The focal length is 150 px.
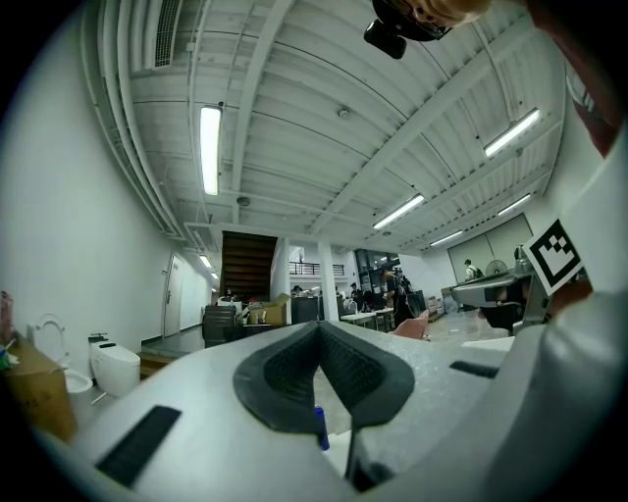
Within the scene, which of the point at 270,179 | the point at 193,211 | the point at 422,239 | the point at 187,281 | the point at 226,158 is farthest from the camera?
the point at 422,239

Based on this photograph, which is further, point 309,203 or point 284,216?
point 284,216

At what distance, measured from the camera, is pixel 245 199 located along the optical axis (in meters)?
1.954

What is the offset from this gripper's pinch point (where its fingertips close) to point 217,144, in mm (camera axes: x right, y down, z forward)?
(-972, -1068, 1023)

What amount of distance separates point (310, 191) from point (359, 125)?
4.320 ft

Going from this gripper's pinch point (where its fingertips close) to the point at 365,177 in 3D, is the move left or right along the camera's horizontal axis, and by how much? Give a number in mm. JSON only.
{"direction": "right", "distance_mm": 747}

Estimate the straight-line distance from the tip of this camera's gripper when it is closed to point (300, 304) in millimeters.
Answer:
3211

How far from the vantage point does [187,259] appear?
3.867 meters

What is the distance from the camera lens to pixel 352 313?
347.5cm

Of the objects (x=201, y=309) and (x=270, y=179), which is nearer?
(x=270, y=179)

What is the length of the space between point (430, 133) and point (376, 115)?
2.913ft

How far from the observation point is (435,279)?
528.1cm

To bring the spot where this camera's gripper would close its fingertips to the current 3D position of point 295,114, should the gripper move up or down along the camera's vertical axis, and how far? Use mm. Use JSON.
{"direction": "up", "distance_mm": 1488}

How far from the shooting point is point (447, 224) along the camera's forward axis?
152.31 inches

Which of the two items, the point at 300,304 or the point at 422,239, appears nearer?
the point at 300,304

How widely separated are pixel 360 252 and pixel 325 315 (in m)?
4.288

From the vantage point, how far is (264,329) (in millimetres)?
1929

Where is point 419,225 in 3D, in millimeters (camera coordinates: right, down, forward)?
(3165, -639, 3930)

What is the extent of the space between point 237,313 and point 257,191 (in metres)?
2.515

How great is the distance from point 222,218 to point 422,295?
7.731 metres

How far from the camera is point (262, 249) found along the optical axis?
3825 mm

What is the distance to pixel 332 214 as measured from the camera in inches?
110.15

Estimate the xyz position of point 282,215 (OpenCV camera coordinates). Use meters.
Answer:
(-0.697, -0.678, 3.066)

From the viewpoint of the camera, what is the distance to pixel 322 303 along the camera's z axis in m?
3.508

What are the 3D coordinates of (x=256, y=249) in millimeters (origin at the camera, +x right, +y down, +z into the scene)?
(-1536, 66, 3748)

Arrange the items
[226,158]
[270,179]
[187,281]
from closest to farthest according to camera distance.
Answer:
[226,158] < [270,179] < [187,281]

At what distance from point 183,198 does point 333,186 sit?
272.0cm
